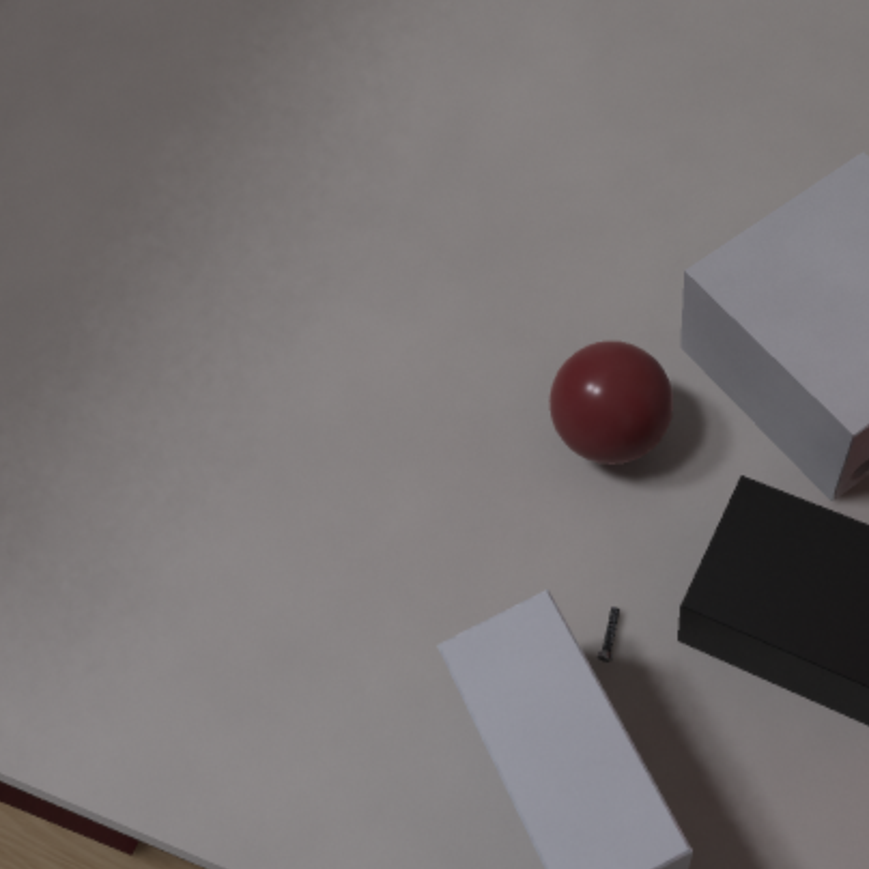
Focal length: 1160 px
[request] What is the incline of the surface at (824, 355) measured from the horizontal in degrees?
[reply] 0 degrees.
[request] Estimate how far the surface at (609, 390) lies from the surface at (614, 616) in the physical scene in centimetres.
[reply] 7.0 centimetres.
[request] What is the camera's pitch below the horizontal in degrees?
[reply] 60 degrees.
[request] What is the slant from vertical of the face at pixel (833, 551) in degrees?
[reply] 90 degrees.
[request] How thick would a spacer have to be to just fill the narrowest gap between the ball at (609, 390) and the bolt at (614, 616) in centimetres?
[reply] 4.5 centimetres.
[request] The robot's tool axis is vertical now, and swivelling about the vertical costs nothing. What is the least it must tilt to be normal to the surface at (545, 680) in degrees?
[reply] 0 degrees.
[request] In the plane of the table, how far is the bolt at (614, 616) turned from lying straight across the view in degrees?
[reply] 74 degrees.
